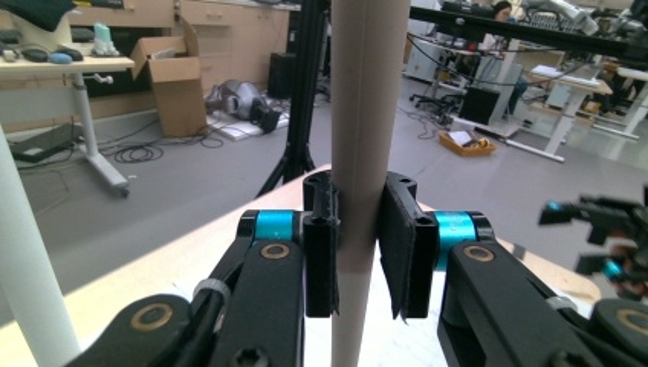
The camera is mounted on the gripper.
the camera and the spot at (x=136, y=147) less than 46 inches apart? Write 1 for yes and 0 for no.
0
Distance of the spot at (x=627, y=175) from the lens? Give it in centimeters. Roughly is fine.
About 295 centimeters from the camera.
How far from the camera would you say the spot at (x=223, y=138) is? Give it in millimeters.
Looks like 2338 millimeters.
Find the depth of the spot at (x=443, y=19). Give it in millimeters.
1043 millimeters from the camera.
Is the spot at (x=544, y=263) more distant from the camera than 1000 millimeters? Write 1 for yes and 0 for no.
0
